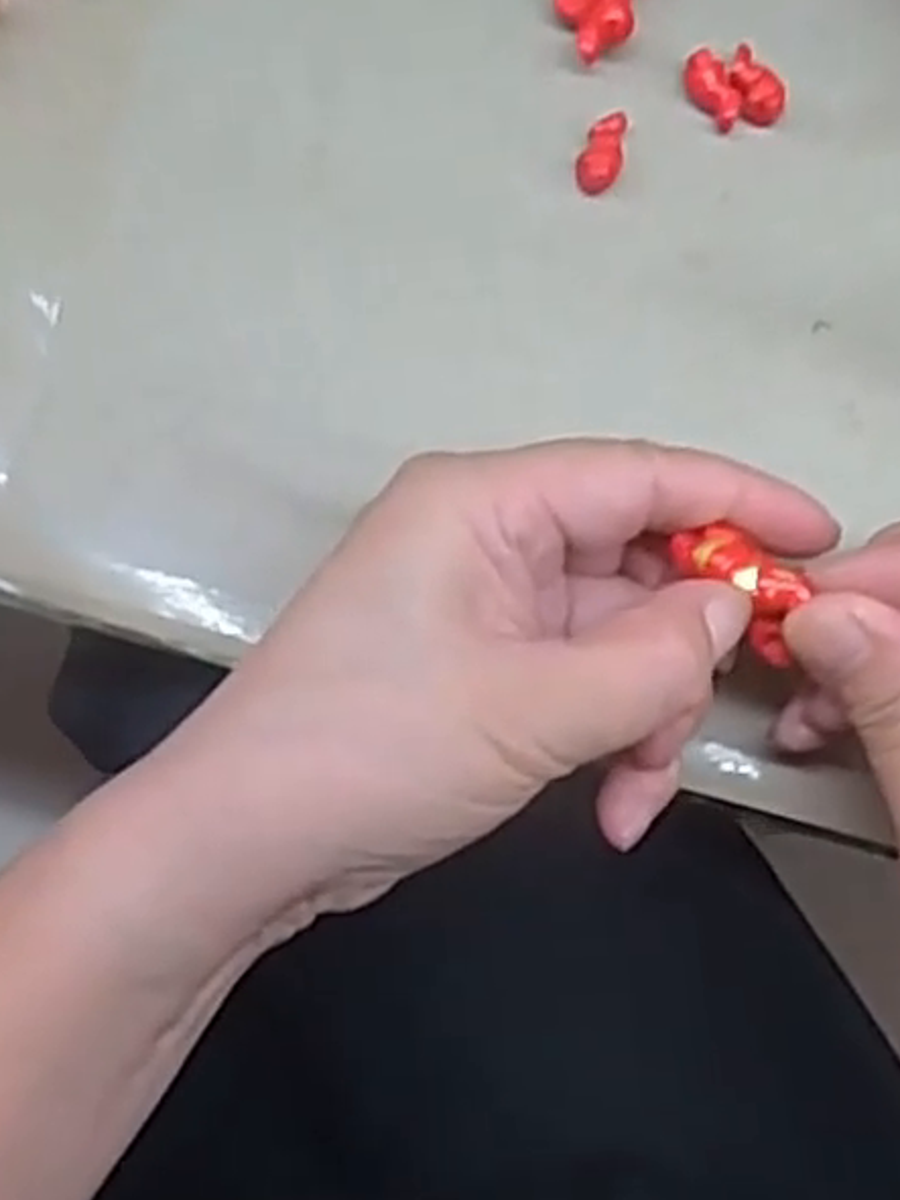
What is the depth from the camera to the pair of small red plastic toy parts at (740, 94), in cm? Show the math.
Edge pixels: (683, 88), (786, 88)
Physical span across the line of sight ≈ 2.3 cm
Apparent span = 786 − 683 = 103 px
Focal length ≈ 1340 px
Distance from the camera = focal length × physical span / apparent span = 1340 × 2.3 / 103 = 29.9 cm
